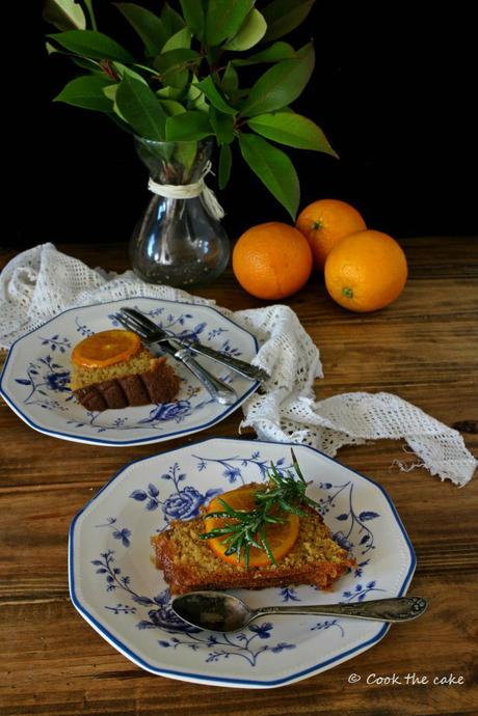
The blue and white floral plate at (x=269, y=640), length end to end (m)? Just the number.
0.204
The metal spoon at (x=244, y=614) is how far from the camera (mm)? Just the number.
726
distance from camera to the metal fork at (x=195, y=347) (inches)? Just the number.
37.5
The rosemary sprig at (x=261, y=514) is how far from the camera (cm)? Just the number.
74.7
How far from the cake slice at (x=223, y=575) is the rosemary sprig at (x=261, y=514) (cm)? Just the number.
4.2
